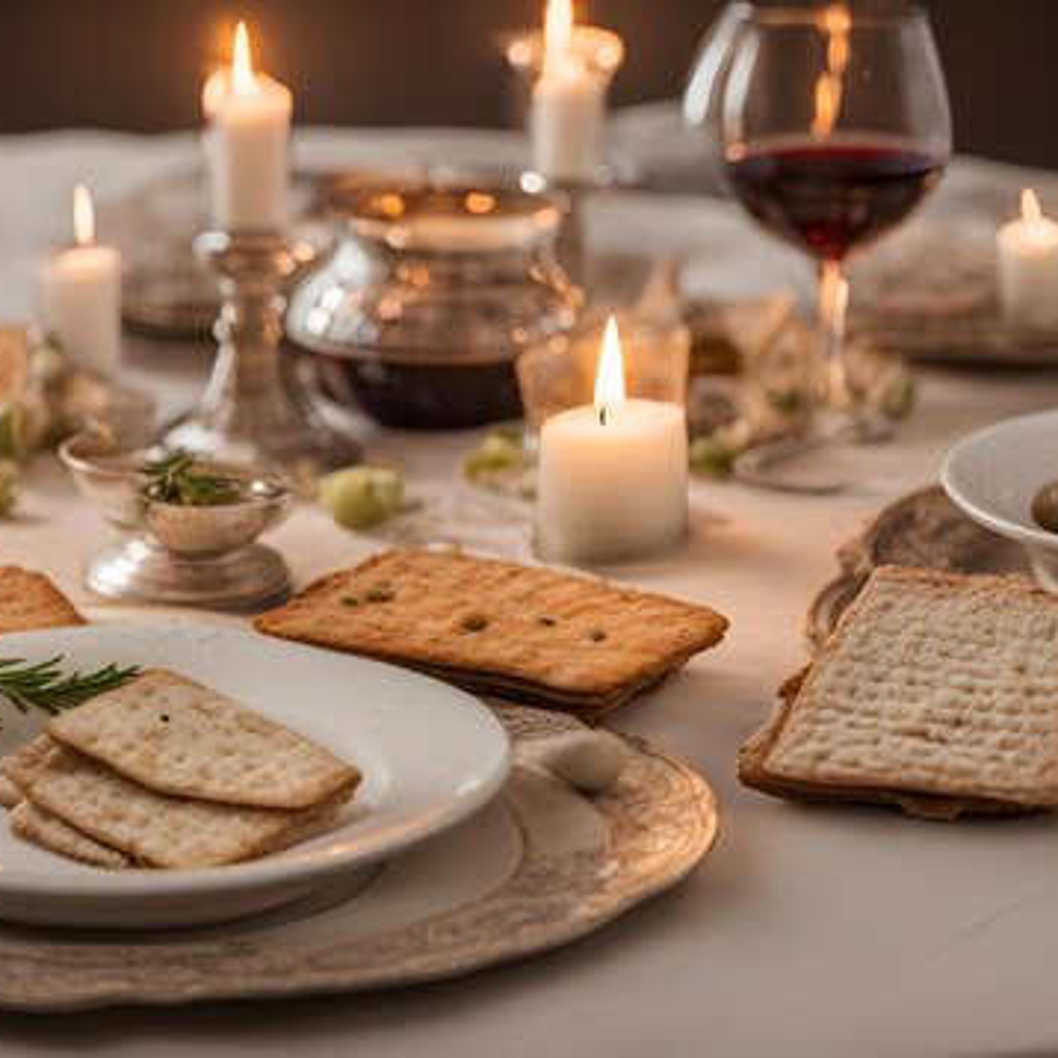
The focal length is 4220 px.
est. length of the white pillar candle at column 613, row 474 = 0.1m
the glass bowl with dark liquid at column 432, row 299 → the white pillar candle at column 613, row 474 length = 0.2m
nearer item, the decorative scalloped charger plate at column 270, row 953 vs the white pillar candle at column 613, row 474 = the decorative scalloped charger plate
